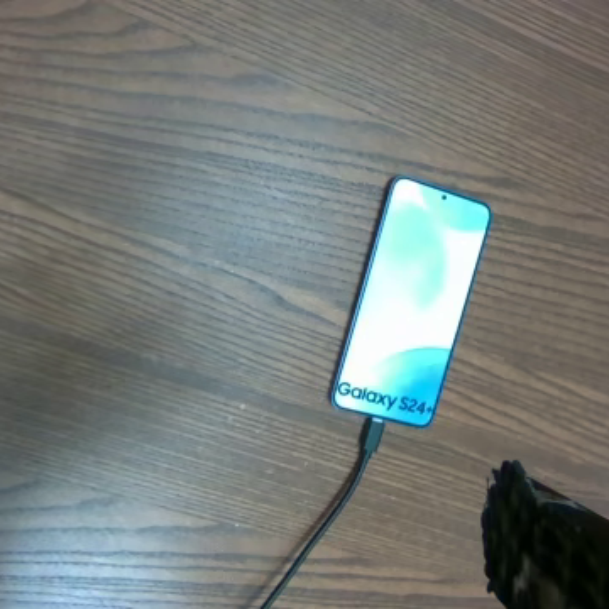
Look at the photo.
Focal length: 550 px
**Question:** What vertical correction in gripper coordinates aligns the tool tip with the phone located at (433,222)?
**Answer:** Move 3.8 centimeters down.

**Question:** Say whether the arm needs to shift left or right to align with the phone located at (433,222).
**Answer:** It's right for the phone located at (433,222).

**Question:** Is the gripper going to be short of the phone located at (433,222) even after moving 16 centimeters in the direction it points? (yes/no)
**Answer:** yes

